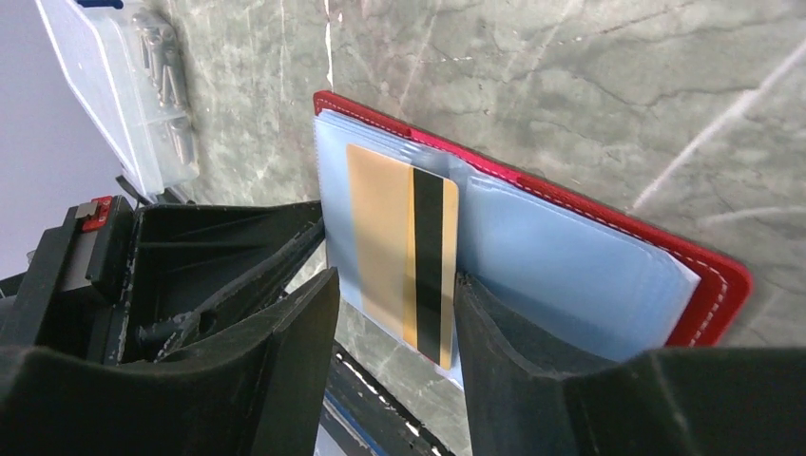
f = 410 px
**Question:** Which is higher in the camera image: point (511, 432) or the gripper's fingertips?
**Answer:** The gripper's fingertips

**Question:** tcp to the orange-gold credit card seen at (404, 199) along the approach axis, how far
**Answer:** 1.8 cm

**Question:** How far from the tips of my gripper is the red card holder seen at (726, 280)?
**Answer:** 9.6 cm

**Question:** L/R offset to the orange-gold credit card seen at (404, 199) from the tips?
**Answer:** Right by 0.4 cm

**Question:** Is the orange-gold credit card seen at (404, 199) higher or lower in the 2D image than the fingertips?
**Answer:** Higher

